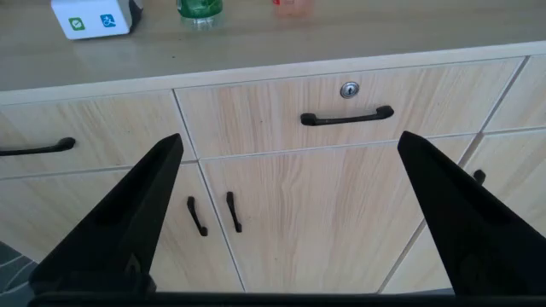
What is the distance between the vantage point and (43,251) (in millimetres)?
443

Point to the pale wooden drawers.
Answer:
[255,111]
